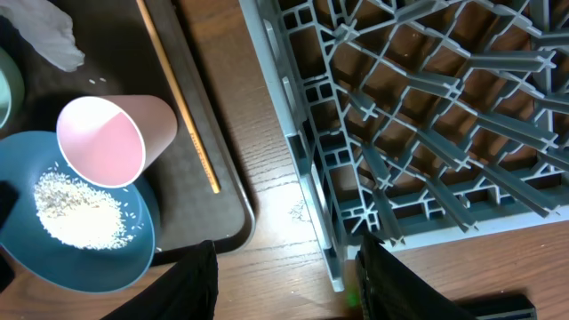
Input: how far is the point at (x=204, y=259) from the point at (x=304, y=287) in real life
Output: 32.4 cm
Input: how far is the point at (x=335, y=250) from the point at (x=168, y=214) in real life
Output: 21.5 cm
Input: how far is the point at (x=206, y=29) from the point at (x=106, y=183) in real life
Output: 16.7 cm
